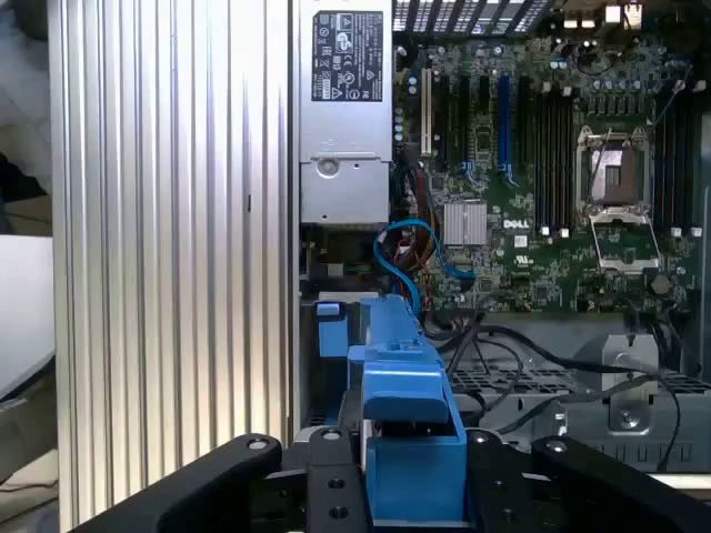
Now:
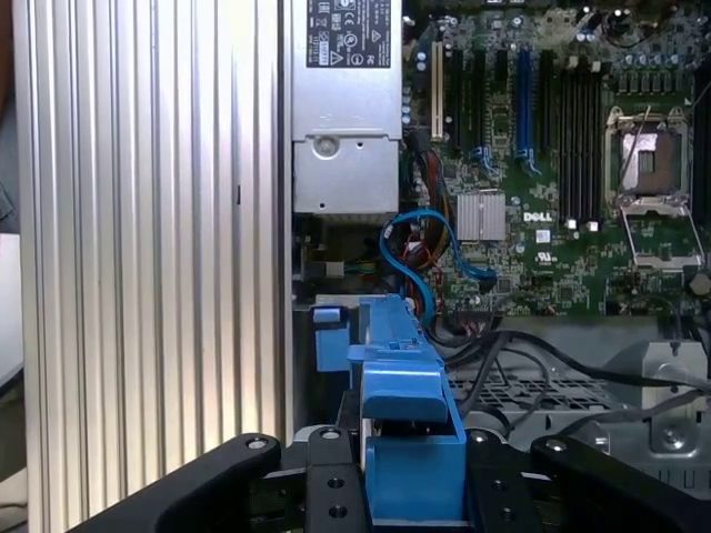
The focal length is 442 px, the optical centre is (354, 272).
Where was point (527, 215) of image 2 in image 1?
[506, 223]
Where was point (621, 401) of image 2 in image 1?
[585, 386]
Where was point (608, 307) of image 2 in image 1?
[578, 304]
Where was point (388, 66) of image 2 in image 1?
[380, 99]
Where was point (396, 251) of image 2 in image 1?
[388, 254]
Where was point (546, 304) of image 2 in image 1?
[523, 302]
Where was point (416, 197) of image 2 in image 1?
[407, 205]
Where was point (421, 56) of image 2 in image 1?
[412, 80]
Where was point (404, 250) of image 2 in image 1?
[395, 254]
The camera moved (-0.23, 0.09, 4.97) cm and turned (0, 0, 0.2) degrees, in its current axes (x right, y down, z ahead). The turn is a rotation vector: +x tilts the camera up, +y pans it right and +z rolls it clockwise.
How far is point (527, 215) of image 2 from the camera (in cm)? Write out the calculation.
Same point in image 1: (506, 223)
Lens distortion: small
Corrected for the turn = (506, 223) rotated by (0, 0, -0.2) degrees = (506, 222)
Disparity in x = 506 - 527 = -21 px
Pixels from centre = 506 - 354 = 152 px
Depth = (focal length · move right - pixels from centre · move ahead) / disparity = (442 · (-0.23) - 152 · 4.97) / (-21) = (-101.66 - 755.44) / (-21) = -857.1 / (-21) = 40.8 cm
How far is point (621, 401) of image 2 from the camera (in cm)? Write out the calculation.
Same point in image 1: (585, 386)
Lens distortion: small
Corrected for the turn = (585, 386) rotated by (0, 0, -0.2) degrees = (585, 385)
Disparity in x = 585 - 621 = -36 px
Pixels from centre = 585 - 354 = 231 px
Depth = (focal length · move right - pixels from centre · move ahead) / disparity = (442 · (-0.23) - 231 · 4.97) / (-36) = (-101.66 - 1148.07) / (-36) = -1249.73 / (-36) = 34.7 cm
